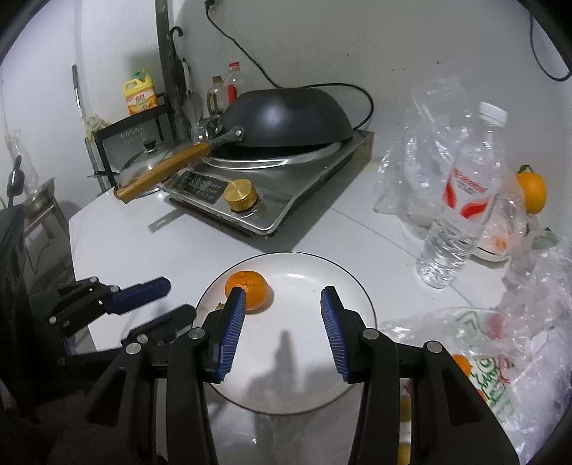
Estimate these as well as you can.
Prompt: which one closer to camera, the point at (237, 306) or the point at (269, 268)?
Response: the point at (237, 306)

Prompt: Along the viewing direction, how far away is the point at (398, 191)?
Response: 12.6 in

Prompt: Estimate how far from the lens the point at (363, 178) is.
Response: 18.1 in

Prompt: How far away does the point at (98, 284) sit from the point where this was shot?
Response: 5.1 in

